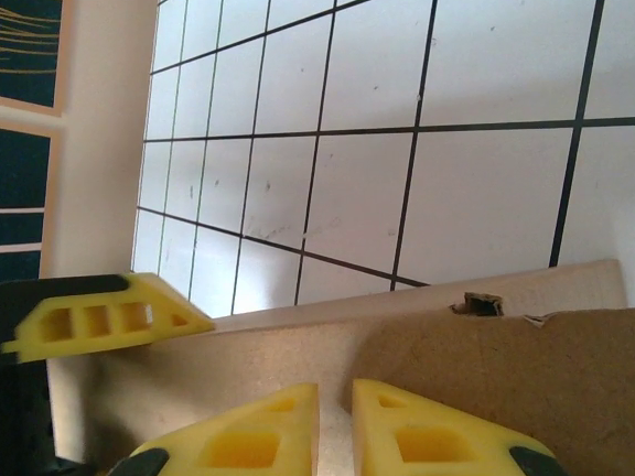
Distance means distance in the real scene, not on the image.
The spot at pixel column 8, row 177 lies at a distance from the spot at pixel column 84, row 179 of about 95 millimeters.
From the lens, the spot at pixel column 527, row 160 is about 231 millimeters away.
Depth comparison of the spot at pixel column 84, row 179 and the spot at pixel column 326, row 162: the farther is the spot at pixel column 84, row 179.
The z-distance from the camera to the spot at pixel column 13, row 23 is 599 millimeters.
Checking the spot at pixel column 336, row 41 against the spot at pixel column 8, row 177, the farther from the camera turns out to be the spot at pixel column 8, row 177.
